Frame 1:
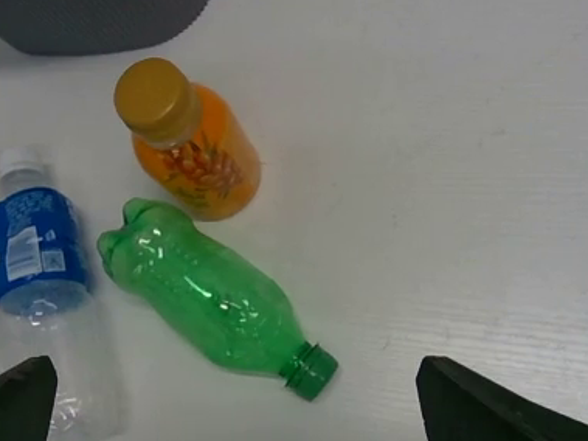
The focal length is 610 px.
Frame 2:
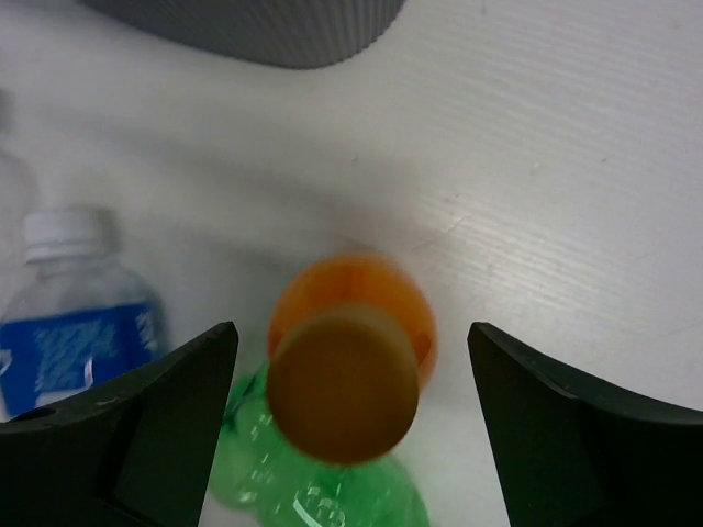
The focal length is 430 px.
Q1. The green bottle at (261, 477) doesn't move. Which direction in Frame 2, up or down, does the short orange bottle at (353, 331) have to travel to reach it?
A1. Down.

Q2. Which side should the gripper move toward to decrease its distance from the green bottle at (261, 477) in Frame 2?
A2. Left.

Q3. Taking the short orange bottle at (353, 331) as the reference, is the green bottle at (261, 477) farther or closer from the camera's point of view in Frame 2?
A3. Farther.

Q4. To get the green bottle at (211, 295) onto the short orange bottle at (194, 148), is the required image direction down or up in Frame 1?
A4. Up.

